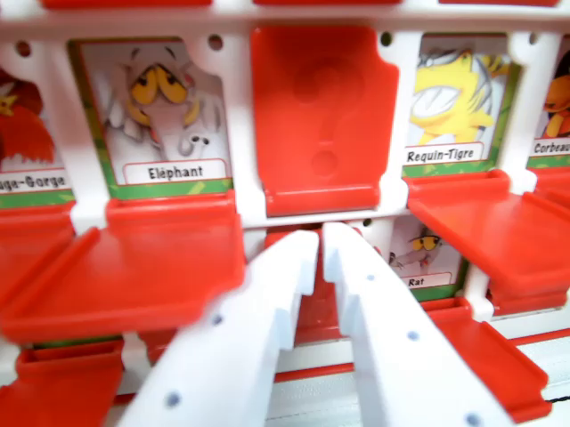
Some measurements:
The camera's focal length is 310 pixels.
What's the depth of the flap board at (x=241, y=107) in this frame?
approximately 6.1 cm

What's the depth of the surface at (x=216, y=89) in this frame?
approximately 6.3 cm

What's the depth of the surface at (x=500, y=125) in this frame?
approximately 7.5 cm

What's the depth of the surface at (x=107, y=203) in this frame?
approximately 6.4 cm

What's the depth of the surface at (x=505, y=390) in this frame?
approximately 6.6 cm

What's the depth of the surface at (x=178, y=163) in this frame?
approximately 6.8 cm

